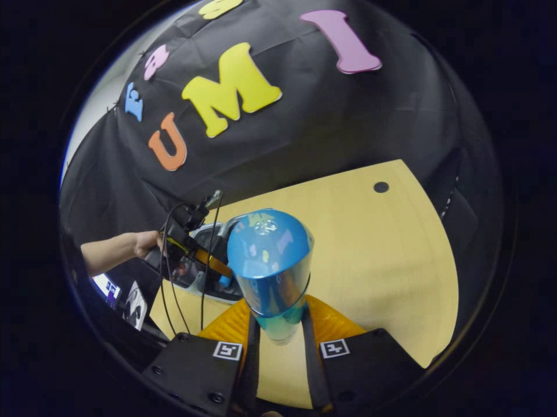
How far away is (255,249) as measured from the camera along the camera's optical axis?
0.07 m

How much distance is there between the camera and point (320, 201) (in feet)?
2.19

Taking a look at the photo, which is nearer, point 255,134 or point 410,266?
point 410,266

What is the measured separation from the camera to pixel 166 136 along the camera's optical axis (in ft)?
2.27

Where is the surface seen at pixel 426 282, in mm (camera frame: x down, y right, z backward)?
(173, 328, -292)

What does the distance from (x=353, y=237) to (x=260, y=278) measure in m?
0.48

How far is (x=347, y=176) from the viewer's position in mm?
692

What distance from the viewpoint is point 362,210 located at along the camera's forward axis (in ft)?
1.78

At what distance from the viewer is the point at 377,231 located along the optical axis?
1.525 feet

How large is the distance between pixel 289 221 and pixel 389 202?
551 mm

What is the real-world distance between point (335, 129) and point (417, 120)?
1.111 ft

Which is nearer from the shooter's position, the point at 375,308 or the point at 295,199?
the point at 375,308

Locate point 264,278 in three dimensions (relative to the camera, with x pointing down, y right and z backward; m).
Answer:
(0.028, -0.005, -0.063)

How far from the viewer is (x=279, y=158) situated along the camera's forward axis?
2.473 ft

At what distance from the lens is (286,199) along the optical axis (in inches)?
30.09

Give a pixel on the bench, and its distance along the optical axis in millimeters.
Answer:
(372, 263), 406 millimeters

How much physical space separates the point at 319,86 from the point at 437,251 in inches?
25.40

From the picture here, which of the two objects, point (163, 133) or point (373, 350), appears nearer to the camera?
point (373, 350)
